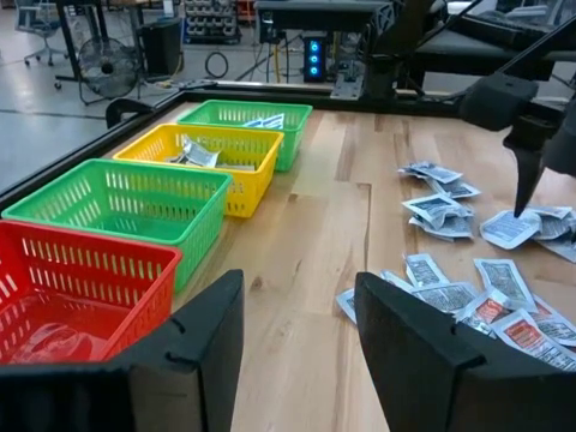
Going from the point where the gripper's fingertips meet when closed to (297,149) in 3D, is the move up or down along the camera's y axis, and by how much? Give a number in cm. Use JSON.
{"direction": "up", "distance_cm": 10.7}

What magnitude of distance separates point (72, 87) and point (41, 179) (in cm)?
451.6

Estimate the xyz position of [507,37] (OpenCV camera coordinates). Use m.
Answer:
(0.514, -0.420, 0.939)

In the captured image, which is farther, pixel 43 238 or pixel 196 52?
pixel 196 52

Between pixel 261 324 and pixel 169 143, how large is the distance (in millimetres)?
293

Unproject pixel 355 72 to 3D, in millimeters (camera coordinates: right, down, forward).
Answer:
(135, -290, 794)

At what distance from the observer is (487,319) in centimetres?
27.5

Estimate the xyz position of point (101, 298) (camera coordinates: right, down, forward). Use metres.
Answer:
(-0.141, 0.062, 0.284)

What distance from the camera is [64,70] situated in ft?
15.364

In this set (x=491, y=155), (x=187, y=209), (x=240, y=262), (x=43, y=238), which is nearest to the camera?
(x=43, y=238)

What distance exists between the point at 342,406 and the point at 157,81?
451.0 centimetres

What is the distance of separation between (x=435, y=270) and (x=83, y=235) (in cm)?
27.3

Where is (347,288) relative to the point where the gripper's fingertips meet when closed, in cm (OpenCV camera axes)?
(4.2, 3.7, 19.7)

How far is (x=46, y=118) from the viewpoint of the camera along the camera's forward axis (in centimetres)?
335.9

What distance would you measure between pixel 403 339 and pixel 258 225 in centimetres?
31.2

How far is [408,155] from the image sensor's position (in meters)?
0.545

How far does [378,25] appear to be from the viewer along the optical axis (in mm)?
611

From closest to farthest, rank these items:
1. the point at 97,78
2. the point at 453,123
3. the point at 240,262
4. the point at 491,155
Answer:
the point at 240,262 → the point at 491,155 → the point at 453,123 → the point at 97,78

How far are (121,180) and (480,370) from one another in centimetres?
37.8

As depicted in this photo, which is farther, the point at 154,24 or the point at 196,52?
the point at 196,52

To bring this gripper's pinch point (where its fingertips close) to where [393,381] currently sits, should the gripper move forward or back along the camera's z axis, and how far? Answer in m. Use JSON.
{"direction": "back", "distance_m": 0.027}

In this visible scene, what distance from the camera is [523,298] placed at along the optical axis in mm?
300

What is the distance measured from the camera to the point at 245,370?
0.794 ft

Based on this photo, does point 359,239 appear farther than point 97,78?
No

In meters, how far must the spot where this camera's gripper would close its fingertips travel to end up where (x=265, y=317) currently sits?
0.179

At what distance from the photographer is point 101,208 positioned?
384 mm

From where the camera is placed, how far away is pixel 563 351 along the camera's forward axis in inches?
10.02
